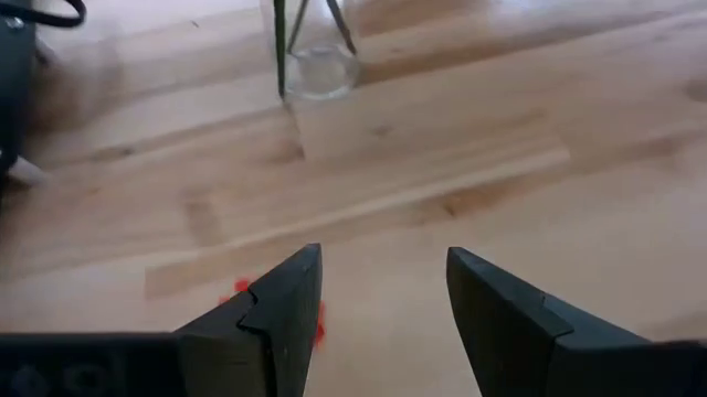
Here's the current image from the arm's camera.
What is the up/down distance the TCP must travel in the tool frame to align with the vase at (310, 27) (metres)? Answer: Up 0.087 m.
How far forward must the end effector still travel before its fingertips come level with the vase at (310, 27) (metres)? Answer: About 0.193 m.
State the lateral offset of the vase at (310, 27) with respect to the gripper tips. Answer in metres. Answer: Left 0.044 m.
